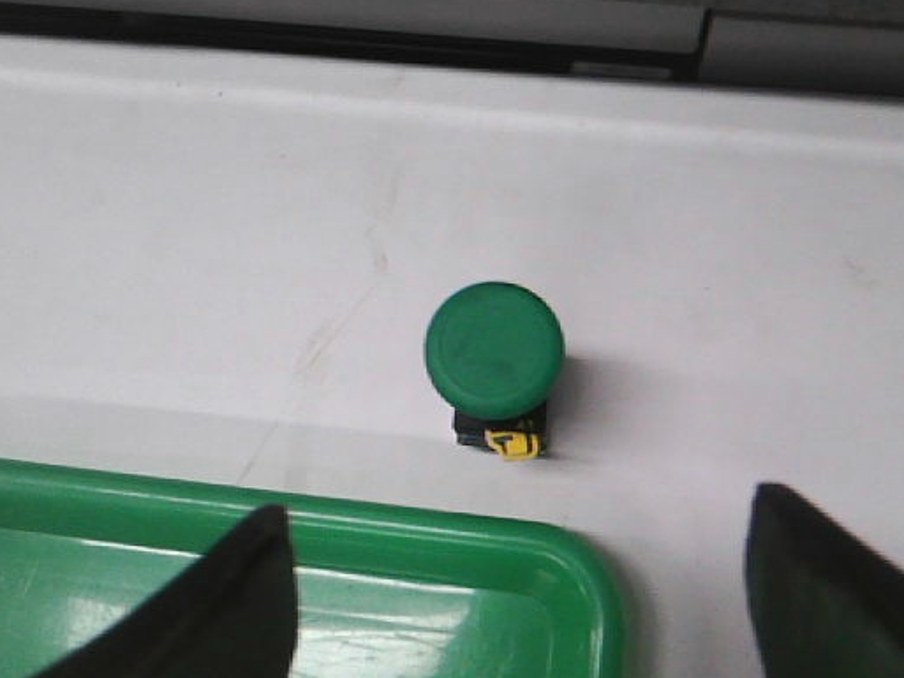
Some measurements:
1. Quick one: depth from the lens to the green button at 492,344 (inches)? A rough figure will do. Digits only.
9
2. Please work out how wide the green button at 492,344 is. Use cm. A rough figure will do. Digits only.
4
